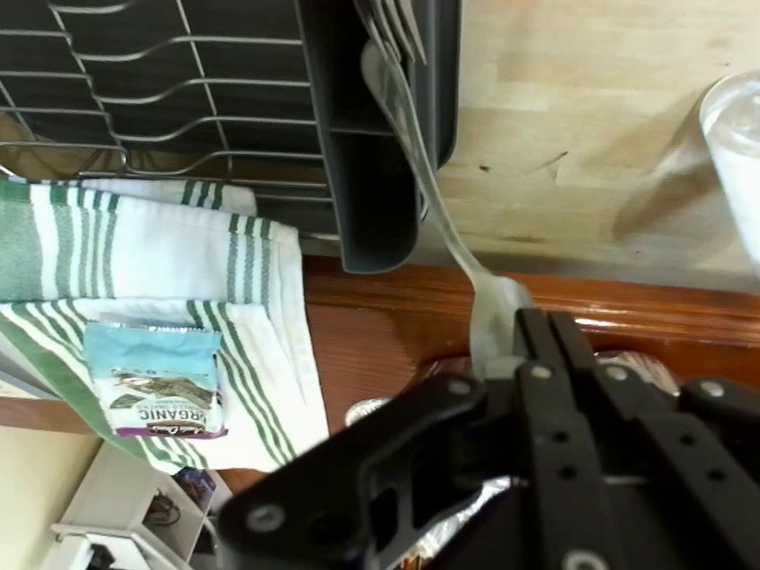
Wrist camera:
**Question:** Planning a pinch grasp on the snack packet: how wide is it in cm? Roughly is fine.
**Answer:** 9 centimetres

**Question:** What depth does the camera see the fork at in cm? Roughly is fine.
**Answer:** 27 centimetres

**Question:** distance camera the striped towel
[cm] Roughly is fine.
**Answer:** 42 centimetres

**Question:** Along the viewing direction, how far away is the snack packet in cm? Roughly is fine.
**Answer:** 43 centimetres

